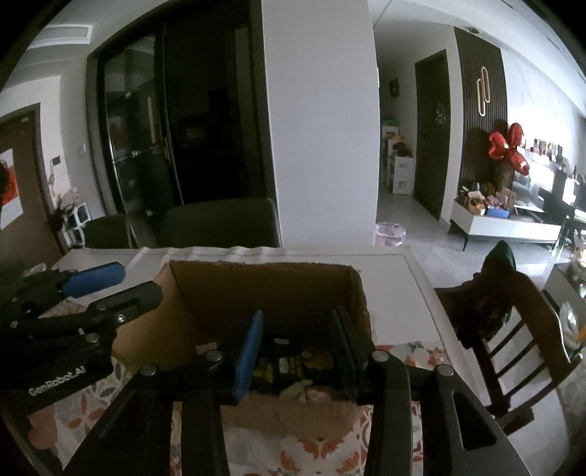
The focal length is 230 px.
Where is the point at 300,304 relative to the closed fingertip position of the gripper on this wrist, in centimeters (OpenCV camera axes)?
(0.4, 2.5, 13.3)

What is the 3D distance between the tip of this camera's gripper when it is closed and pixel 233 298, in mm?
164

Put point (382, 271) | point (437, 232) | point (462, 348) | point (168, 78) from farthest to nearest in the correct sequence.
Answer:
point (437, 232)
point (168, 78)
point (382, 271)
point (462, 348)

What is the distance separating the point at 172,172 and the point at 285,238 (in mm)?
936

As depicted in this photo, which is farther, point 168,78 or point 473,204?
point 473,204

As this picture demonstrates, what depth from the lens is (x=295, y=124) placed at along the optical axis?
3.462 ft

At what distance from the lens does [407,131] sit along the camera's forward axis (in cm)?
282.6

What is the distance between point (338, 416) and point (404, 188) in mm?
3475

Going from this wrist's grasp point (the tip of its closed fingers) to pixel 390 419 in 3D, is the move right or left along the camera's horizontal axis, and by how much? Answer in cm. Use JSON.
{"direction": "right", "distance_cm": 2.5}

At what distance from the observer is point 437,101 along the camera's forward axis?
185.2 cm

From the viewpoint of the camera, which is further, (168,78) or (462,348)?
(168,78)

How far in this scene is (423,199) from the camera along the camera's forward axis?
269.3 cm

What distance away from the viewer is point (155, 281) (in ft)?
0.746

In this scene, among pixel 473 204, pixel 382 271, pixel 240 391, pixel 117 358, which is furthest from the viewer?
pixel 473 204

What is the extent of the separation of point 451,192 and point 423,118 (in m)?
1.234

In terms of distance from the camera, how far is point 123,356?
0.492 ft

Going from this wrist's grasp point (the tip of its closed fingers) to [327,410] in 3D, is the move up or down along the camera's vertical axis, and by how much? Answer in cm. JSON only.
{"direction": "down", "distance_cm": 7.0}

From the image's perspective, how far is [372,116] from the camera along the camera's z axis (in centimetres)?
99.7

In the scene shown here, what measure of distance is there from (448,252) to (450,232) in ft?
1.389

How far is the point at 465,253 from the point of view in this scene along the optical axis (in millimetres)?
1707

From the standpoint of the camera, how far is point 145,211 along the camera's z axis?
5.010ft

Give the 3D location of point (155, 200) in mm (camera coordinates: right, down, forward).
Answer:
(-1101, -405, 1480)

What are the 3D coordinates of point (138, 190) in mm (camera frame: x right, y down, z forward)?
(-1272, -496, 1438)

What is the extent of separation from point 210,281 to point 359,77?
1215 millimetres

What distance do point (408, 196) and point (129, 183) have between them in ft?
11.531

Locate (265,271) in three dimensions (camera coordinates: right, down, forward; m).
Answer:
(-0.034, 0.021, 0.242)

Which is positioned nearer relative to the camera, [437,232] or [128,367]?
[128,367]
